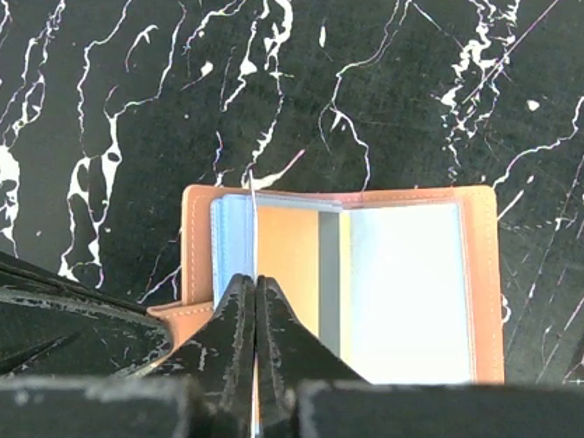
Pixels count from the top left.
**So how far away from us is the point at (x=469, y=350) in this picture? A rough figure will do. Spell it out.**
Nine inches.

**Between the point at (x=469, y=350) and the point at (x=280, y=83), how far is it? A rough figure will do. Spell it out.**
Six inches.

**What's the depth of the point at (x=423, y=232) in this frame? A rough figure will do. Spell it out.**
Ten inches.

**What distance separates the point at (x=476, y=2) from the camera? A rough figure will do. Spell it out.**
Ten inches.

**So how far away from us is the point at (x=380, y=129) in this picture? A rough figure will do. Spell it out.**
Ten inches.

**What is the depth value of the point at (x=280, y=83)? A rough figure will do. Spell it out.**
Eleven inches.

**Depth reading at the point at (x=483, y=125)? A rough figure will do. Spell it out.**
Ten inches.

